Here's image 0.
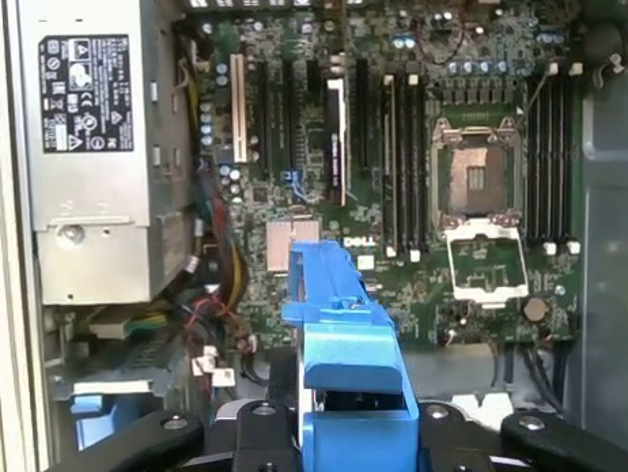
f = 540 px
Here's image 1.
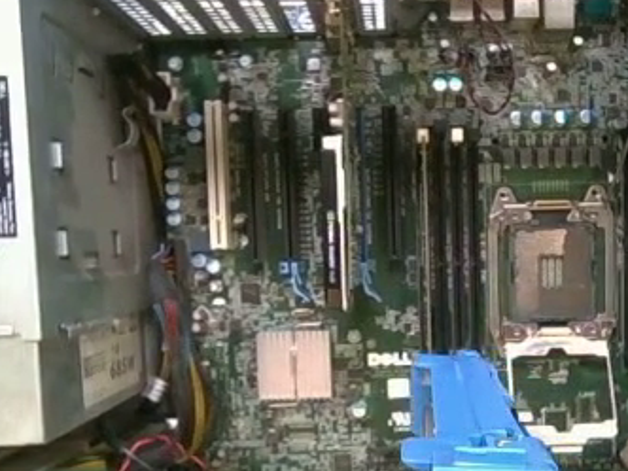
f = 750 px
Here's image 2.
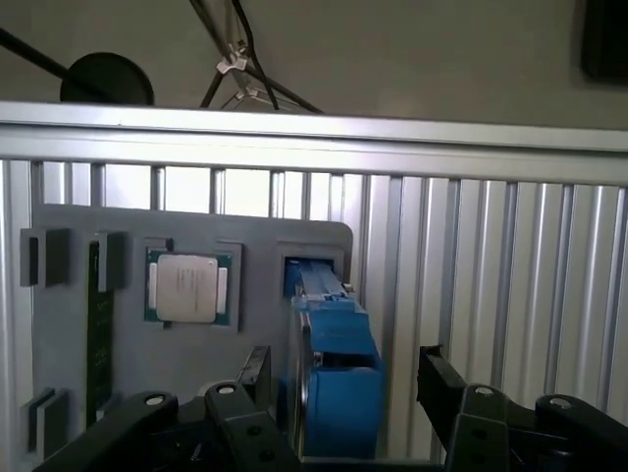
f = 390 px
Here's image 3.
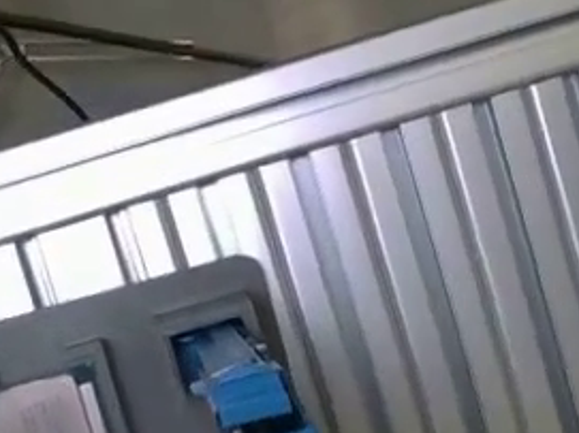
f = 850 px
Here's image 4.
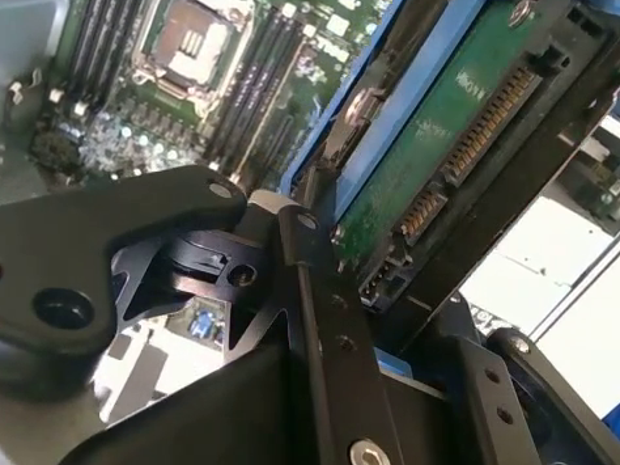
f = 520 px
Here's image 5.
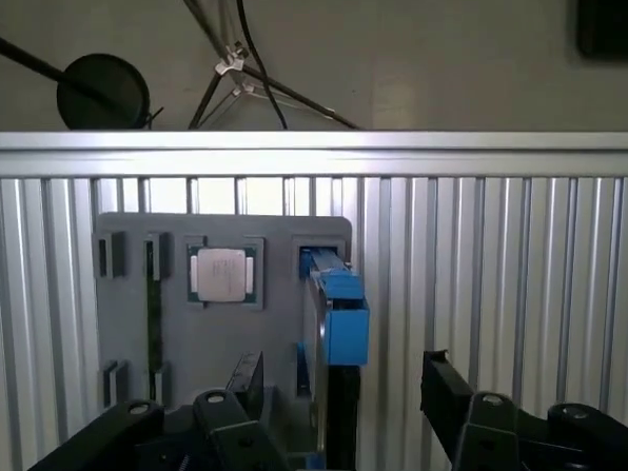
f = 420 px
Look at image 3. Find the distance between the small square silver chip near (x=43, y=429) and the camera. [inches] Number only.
12.8
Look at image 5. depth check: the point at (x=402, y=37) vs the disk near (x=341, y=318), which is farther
point at (x=402, y=37)
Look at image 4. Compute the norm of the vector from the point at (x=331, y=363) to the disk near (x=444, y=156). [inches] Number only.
2.0
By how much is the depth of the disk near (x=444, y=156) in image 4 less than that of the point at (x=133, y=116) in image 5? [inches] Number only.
39.6
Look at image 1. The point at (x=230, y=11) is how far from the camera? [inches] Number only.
16.6
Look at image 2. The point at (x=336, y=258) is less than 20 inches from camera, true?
Yes
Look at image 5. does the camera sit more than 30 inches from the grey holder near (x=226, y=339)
No
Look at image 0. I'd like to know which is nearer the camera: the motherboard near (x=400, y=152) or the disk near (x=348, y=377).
disk
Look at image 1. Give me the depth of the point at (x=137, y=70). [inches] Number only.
16.2
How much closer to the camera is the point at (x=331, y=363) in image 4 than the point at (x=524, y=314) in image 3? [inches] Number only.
11.5
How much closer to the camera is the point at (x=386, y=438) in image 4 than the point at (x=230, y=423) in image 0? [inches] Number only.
1.8
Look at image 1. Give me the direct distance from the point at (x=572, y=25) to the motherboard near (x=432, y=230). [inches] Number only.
5.6
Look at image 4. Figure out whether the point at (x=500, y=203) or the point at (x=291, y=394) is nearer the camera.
point at (x=291, y=394)
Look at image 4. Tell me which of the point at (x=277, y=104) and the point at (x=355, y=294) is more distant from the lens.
point at (x=277, y=104)
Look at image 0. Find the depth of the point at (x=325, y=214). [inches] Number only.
18.1
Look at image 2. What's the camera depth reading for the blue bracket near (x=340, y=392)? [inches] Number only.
4.2
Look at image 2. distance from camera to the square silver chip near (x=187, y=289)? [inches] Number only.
9.6
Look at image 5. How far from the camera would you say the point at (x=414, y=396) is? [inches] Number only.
14.2
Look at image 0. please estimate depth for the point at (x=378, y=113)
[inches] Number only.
17.7
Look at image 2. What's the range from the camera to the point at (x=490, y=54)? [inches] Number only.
42.5
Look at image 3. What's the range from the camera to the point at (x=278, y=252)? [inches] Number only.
14.2
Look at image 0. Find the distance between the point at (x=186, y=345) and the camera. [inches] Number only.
15.9
